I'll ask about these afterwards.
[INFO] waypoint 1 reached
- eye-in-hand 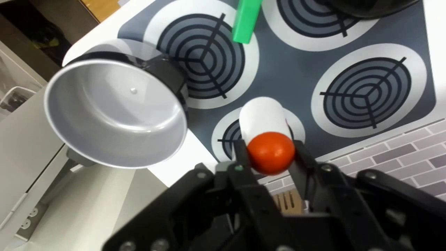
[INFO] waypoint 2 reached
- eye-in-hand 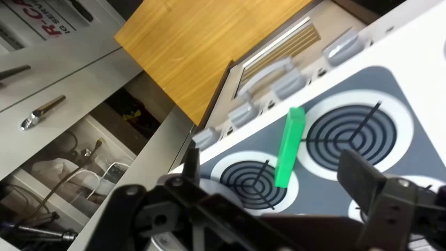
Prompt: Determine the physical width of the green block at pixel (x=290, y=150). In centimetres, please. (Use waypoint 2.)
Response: 1.9 cm or so.

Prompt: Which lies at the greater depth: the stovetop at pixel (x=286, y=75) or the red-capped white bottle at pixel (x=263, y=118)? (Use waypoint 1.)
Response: The stovetop lies farther out.

